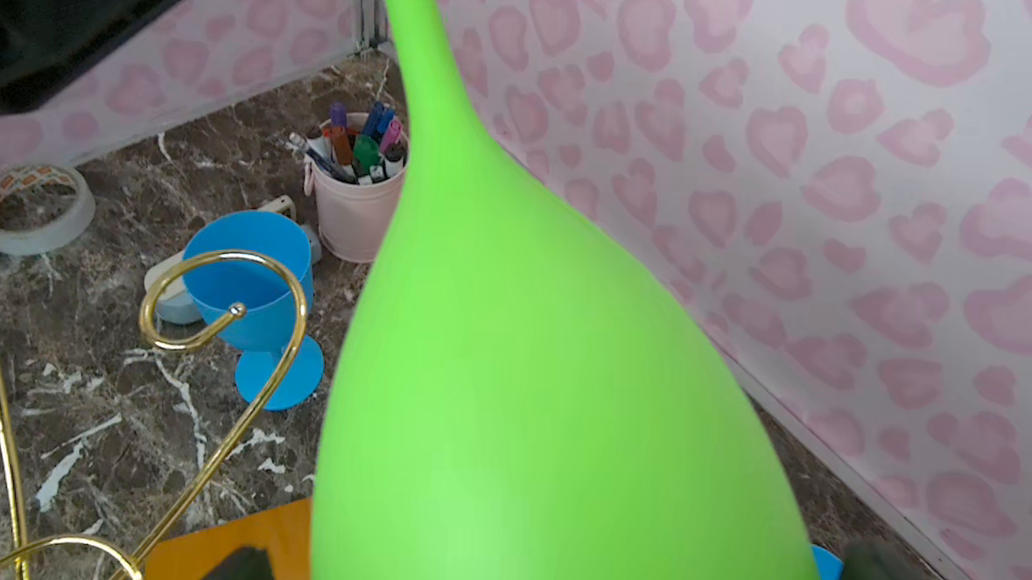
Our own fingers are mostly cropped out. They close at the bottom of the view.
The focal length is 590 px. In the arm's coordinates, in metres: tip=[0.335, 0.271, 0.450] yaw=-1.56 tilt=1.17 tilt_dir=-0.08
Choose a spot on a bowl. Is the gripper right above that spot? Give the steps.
Bowl: pixel (537, 443)
Where the gripper would land: (555, 577)
Gap right in the picture ≈ -0.011 m
Gap up in the picture ≈ 0.005 m
Picture right, in the arm's axes = (cos(yaw), sin(yaw)) = (cos(-1.56), sin(-1.56)) = (0.011, -1.000)
Picture up, in the arm's axes = (-sin(yaw), cos(yaw)) = (1.000, 0.011)
Move = gap right × picture right + gap up × picture up = -0.011 × (0.011, -1.000) + 0.005 × (1.000, 0.011) = (0.005, 0.011) m
New position = tip + move = (0.335, 0.271) + (0.005, 0.011) = (0.340, 0.282) m
Length of the move = √(0.005² + 0.011²) = 0.012 m
Lined up (within 0.02 m)? 0.012 < 0.02, so yes
